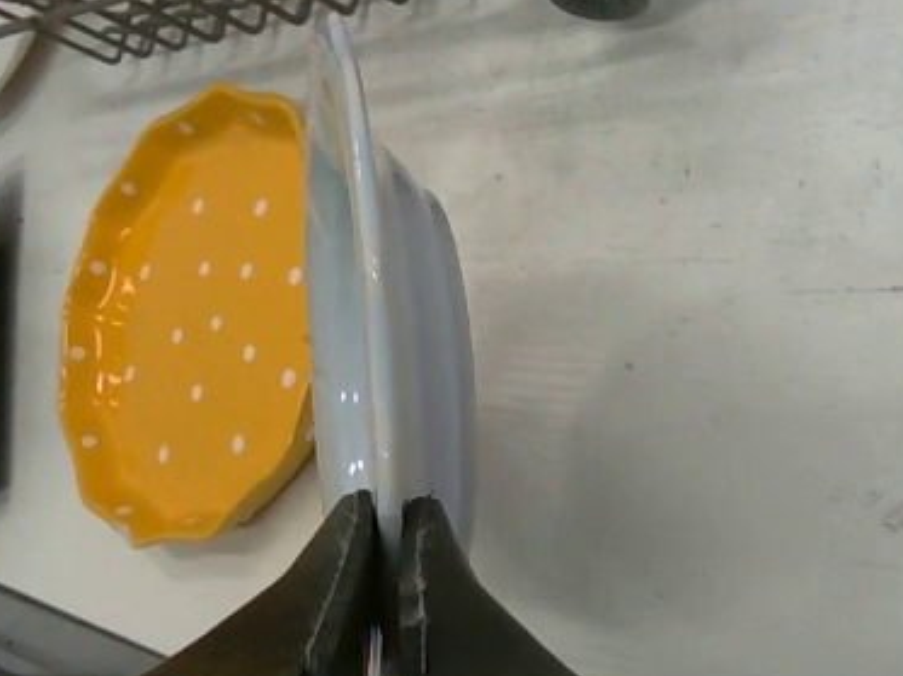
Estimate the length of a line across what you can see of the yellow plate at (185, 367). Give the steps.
Physical size: about 19.0 cm
Edges: (176, 111), (190, 540)
Size in the image = sqrt((190 - 176)^2 + (540 - 111)^2) = 429 px
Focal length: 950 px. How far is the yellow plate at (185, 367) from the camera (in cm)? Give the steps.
Distance from the camera = focal length * physical size / size in the image = 950 * 19.0 / 429 = 42.1 cm
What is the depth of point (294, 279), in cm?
37.3
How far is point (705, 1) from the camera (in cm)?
27.9
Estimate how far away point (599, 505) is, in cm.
28.0
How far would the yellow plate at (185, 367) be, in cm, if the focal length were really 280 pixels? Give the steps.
Distance from the camera = focal length * physical size / size in the image = 280 * 19.0 / 429 = 12.4 cm
